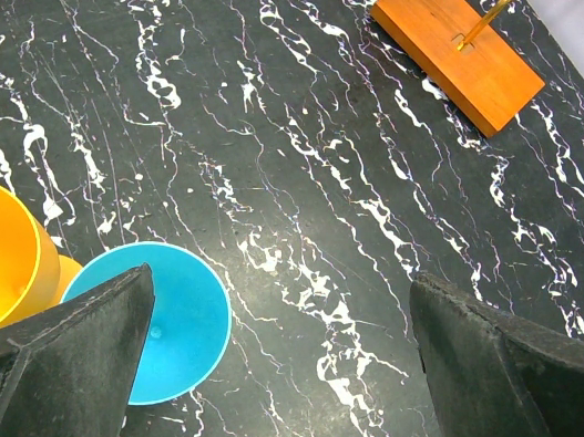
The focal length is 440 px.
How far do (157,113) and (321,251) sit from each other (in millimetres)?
213

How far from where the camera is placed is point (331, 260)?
1.409ft

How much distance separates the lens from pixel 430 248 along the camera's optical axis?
1.518 ft

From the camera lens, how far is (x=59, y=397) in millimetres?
86

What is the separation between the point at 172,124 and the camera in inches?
16.97

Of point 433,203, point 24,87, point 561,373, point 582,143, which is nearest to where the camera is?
point 561,373

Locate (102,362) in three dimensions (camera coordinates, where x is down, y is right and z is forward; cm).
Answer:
(3.6, -4.8, 10.7)

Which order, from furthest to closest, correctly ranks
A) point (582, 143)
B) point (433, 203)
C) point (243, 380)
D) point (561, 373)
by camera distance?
1. point (582, 143)
2. point (433, 203)
3. point (243, 380)
4. point (561, 373)

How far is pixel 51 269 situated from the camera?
0.765 feet

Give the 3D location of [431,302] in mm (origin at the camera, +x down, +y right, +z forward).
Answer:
(24, 40, 125)

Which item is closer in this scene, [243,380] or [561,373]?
[561,373]

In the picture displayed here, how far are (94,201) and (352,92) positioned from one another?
0.301 meters

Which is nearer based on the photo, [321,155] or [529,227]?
[321,155]

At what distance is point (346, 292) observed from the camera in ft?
1.389

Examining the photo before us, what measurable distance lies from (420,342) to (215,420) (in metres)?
0.279

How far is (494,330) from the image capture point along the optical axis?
0.296ft

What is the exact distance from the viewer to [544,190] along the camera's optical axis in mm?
528

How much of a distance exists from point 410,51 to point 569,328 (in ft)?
1.198

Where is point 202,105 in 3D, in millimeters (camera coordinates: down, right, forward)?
(-116, -92, 446)

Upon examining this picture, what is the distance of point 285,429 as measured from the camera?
37.0 centimetres

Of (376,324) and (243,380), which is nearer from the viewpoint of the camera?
(243,380)

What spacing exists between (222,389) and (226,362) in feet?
0.076

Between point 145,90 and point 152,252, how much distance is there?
255 millimetres
